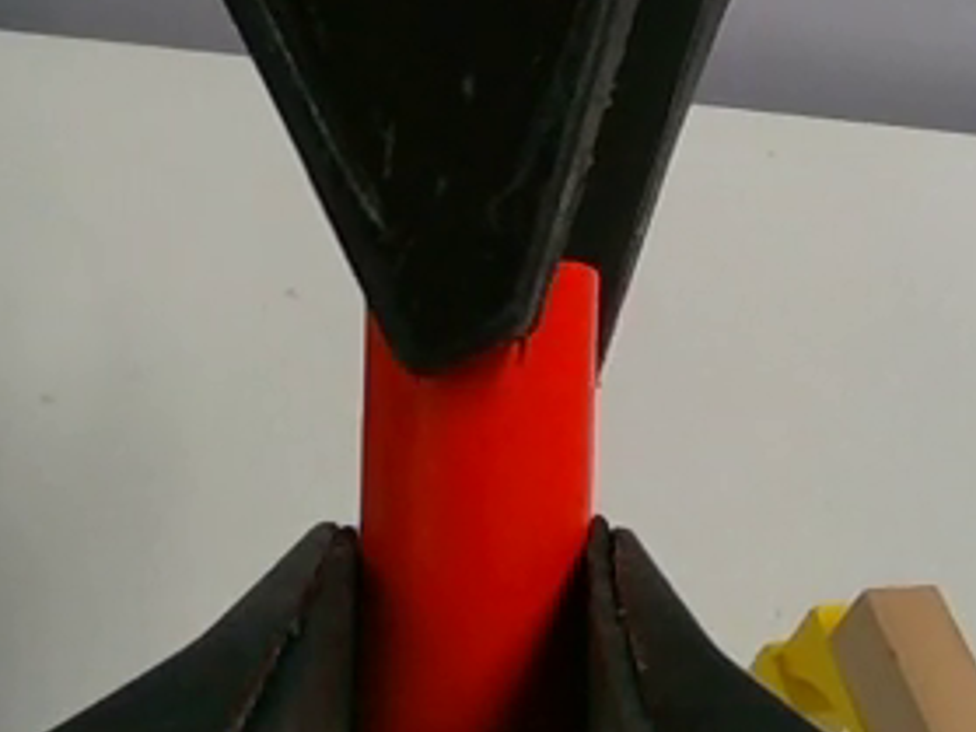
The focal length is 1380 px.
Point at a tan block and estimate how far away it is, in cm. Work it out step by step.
Location: (918, 684)
Opposite edges: (863, 717), (973, 662)
Apparent span = sqrt((973 - 863)^2 + (717 - 662)^2) = 123 px
True span ≈ 3.2 cm
Depth = focal length * true span / apparent span = 1380 * 3.2 / 123 = 35.9 cm
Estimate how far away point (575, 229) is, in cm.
15.5
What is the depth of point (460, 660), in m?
0.13
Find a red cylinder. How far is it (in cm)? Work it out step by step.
Location: (474, 450)
Opposite edges: (365, 514), (589, 520)
Apparent span = sqrt((589 - 365)^2 + (520 - 514)^2) = 224 px
True span ≈ 2.2 cm
Depth = focal length * true span / apparent span = 1380 * 2.2 / 224 = 13.6 cm
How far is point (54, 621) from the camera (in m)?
0.41
